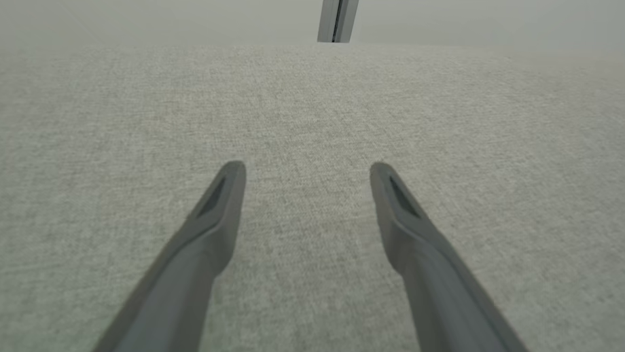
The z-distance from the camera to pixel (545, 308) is 11.2 centimetres.
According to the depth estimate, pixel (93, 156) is 13.7 centimetres from the camera.
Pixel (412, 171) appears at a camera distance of 15.3 centimetres.
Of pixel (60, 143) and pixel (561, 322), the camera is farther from pixel (60, 143).
